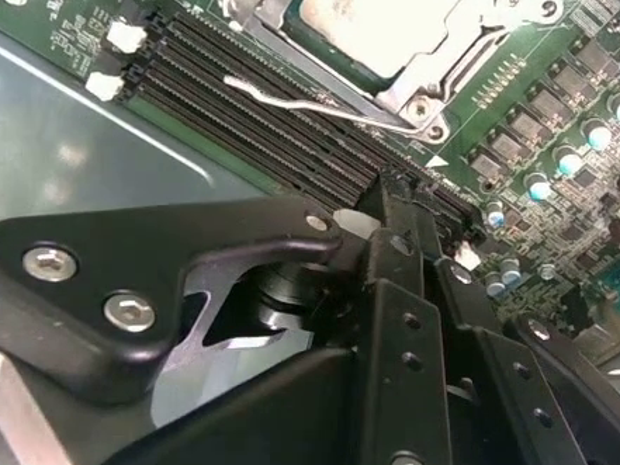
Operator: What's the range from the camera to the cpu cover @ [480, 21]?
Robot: ~17.6 cm
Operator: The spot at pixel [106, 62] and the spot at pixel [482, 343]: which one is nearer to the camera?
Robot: The spot at pixel [482, 343]
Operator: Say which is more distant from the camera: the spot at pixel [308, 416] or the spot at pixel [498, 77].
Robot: The spot at pixel [498, 77]
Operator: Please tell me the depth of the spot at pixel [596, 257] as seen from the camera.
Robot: ~22.9 cm
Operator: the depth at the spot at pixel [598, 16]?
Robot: ~17.3 cm
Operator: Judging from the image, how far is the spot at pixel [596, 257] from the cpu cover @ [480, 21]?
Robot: ~11.6 cm
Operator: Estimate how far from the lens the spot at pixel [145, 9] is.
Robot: ~17.8 cm
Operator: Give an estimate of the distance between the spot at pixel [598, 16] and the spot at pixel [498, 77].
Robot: ~3.6 cm
